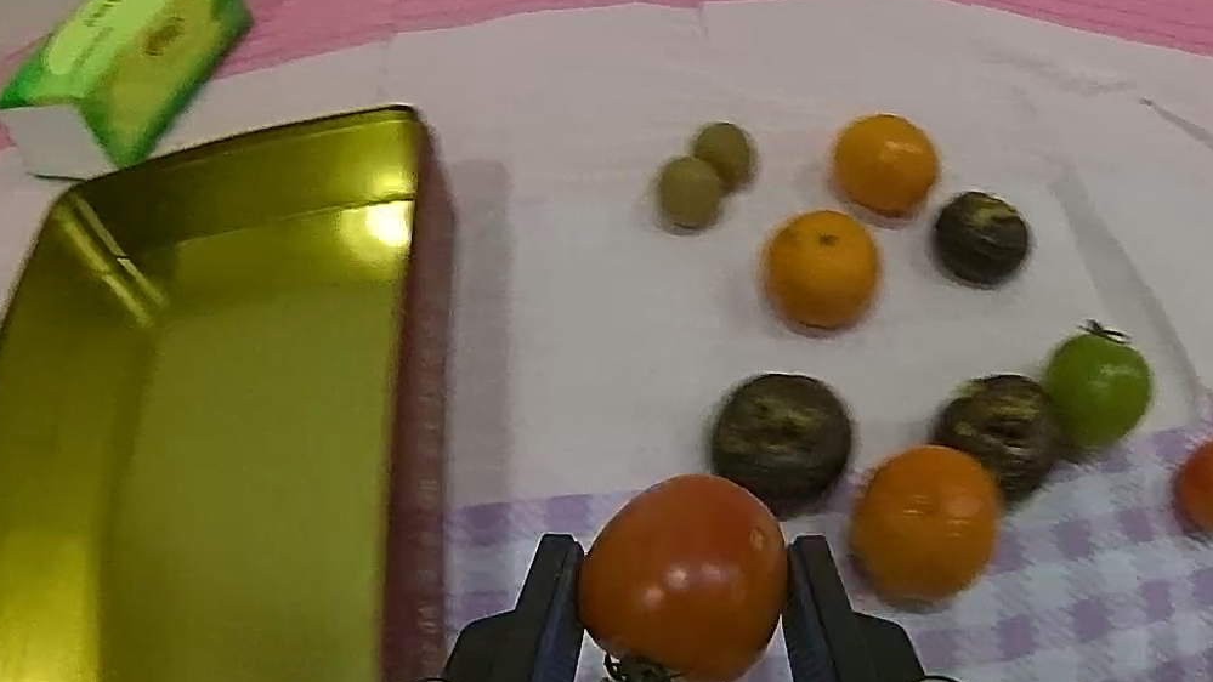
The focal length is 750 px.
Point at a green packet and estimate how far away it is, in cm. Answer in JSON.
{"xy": [126, 56], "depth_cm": 26.1}
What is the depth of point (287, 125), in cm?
22.5
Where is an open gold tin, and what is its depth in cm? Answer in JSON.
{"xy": [180, 438], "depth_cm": 21.6}
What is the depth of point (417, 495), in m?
0.178
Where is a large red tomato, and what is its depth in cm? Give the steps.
Pixel: (686, 583)
Edges: (650, 665), (728, 480)
Size in pixels = sqrt((728 - 650)^2 + (665 - 480)^2) = 201 px
Real size ≈ 3.0 cm
Distance = focal length * real size / size in pixels = 750 * 3.0 / 201 = 11.2 cm
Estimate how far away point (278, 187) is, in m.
0.244
